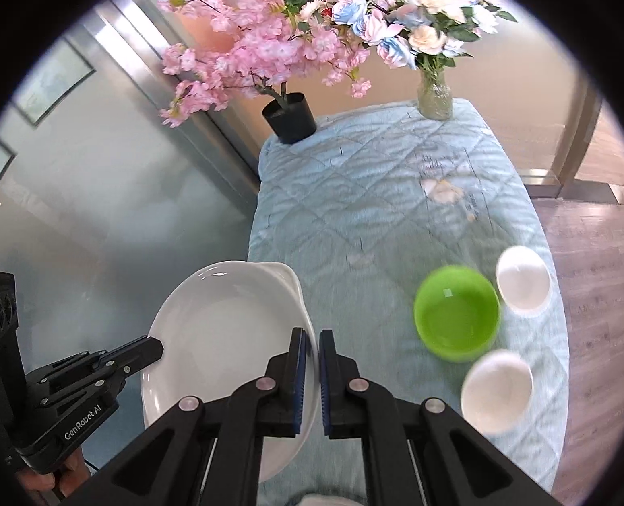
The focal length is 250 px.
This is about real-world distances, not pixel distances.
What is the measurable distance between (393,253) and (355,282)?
0.081m

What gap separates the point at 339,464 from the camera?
26.3cm

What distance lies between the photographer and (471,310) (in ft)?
0.960

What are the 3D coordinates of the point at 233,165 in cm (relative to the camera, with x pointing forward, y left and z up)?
(77.0, 26.3, 29.9)

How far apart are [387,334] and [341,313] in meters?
0.081

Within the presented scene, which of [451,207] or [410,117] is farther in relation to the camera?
[410,117]

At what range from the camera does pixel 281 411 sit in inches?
2.56

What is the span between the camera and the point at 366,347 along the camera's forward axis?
34.2 cm

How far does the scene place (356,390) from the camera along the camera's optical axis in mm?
70

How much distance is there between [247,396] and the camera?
0.066 meters

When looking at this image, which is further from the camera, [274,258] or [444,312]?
[274,258]

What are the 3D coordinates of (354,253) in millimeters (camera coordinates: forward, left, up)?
(422, -73, 0)

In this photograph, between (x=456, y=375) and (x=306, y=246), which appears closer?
(x=456, y=375)

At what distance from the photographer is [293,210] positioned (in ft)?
1.692

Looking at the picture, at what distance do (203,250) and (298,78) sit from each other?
649 millimetres

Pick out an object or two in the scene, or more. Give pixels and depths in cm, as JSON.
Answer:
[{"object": "green bowl", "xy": [457, 313], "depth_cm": 30.5}]

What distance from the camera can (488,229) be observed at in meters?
0.350

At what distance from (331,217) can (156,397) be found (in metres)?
0.412
